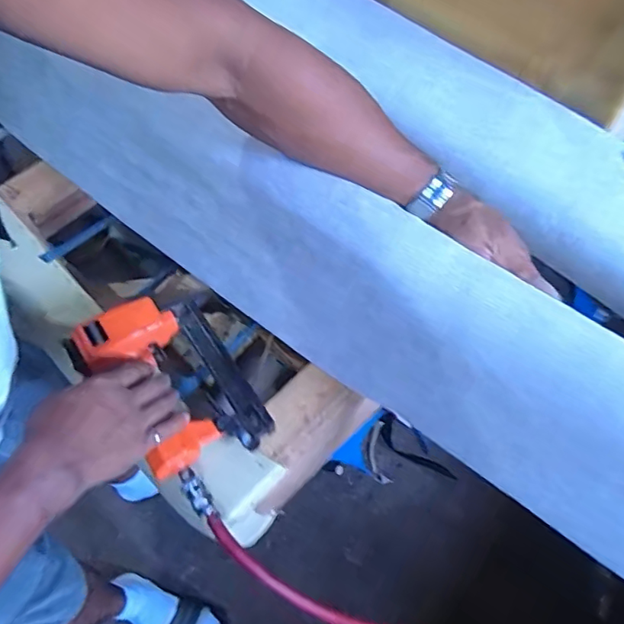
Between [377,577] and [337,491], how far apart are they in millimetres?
199

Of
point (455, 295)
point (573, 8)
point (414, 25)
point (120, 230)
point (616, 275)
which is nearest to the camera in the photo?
point (455, 295)

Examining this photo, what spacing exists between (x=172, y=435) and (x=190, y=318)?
0.476 feet

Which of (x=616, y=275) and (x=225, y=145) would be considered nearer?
(x=225, y=145)

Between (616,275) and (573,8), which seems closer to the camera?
(616,275)

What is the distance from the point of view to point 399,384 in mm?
499

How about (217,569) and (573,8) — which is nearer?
(573,8)

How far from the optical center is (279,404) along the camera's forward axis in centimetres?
59.6

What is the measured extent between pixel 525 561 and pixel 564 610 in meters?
0.12

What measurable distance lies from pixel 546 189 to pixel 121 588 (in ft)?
3.36

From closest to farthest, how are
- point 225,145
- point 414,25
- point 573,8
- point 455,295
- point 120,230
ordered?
point 455,295 < point 225,145 < point 573,8 < point 414,25 < point 120,230

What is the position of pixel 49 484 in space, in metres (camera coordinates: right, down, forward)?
(-0.200, 0.131, 0.396)

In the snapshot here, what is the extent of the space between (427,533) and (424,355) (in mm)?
861

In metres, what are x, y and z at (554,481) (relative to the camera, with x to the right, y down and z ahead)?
(0.204, 0.143, 0.438)

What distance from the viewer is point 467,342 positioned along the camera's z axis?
42.3 cm

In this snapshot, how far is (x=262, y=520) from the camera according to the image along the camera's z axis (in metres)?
0.68

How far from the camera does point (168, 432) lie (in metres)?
0.51

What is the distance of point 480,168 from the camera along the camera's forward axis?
25.59 inches

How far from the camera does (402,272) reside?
432 mm

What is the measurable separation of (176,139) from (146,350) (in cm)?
23.1

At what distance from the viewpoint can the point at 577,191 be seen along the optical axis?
61.5 cm

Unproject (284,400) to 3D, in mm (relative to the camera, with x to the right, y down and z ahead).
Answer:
(-32, 101, 596)

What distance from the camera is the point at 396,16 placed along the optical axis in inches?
31.43
